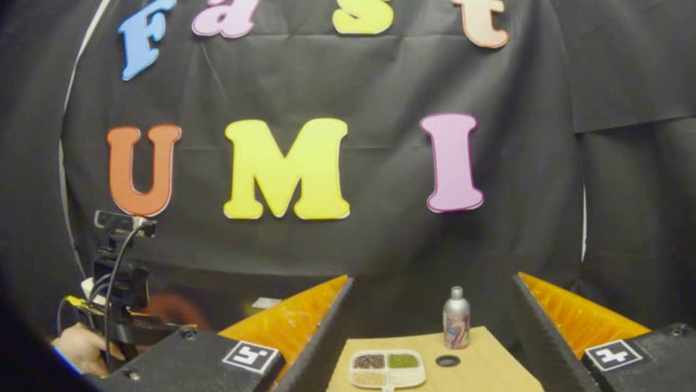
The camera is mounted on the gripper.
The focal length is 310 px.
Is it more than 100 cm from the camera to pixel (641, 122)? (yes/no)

No.

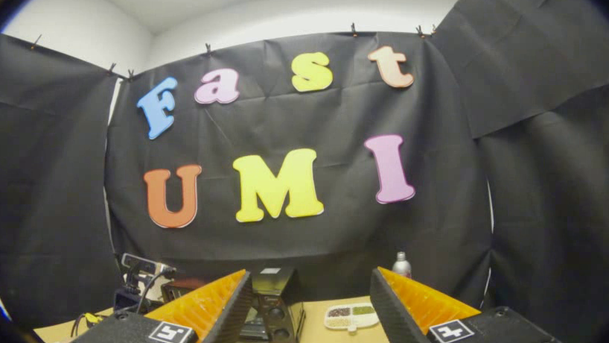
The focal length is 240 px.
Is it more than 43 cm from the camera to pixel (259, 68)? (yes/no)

Yes.

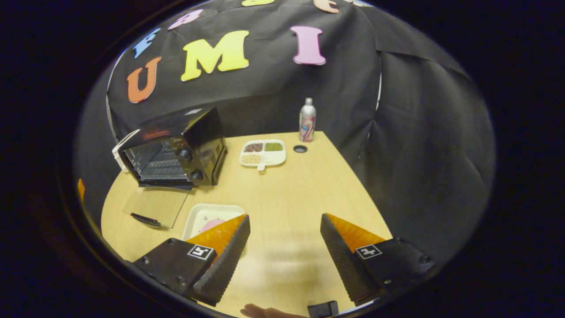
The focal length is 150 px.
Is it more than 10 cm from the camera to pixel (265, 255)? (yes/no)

Yes.

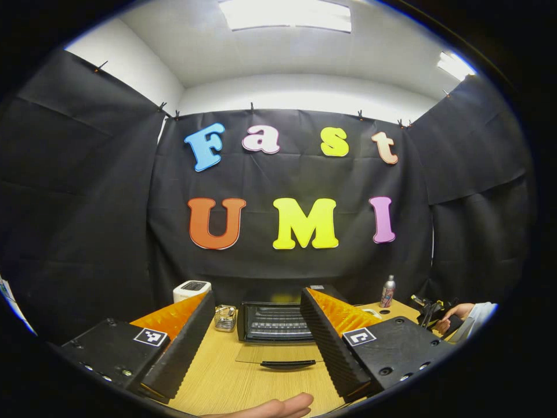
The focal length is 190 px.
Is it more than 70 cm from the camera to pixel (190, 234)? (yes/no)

Yes.

